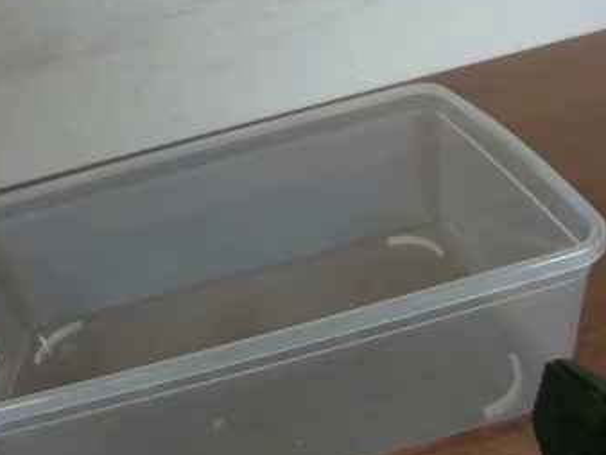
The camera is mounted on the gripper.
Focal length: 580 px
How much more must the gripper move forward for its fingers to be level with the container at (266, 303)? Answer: 9.2 in in the pointing direction.
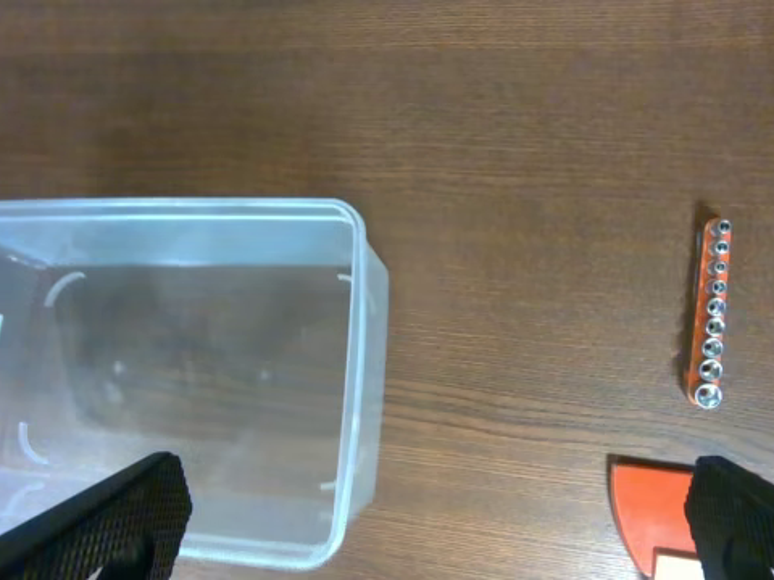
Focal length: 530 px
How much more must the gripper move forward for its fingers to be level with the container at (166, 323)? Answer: 11.2 in in the pointing direction.
